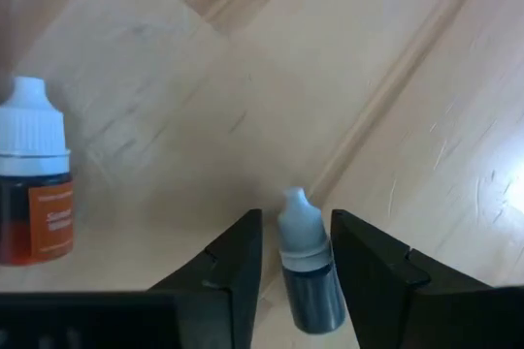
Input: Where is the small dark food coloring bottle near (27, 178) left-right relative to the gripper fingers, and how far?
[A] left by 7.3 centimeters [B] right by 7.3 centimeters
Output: A
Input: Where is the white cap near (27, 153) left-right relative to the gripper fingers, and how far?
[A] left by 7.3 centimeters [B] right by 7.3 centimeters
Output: A
